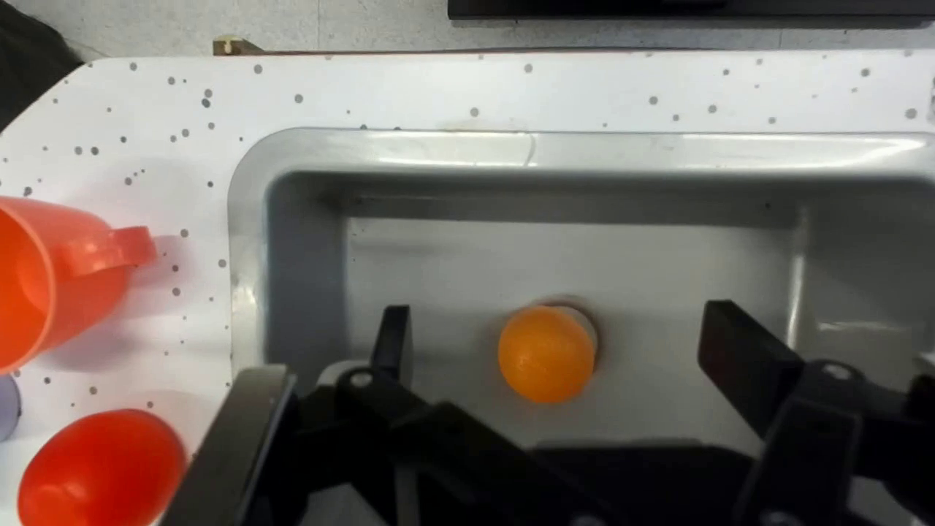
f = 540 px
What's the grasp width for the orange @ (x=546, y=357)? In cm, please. About 3.9 cm, judging by the image.
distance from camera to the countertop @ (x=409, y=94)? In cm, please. I'd estimate 19.0 cm.
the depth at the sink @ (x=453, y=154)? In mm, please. 190 mm, roughly.
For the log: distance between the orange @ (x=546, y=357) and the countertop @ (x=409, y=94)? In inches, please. About 4.3 in apart.
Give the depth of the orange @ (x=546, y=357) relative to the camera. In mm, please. Depth: 204 mm.
